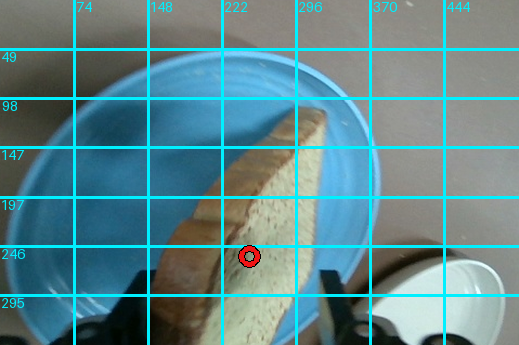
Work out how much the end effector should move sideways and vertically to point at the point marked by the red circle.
0.2 inches right and 0.9 inches up

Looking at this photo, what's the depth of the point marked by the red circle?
5.3 inches

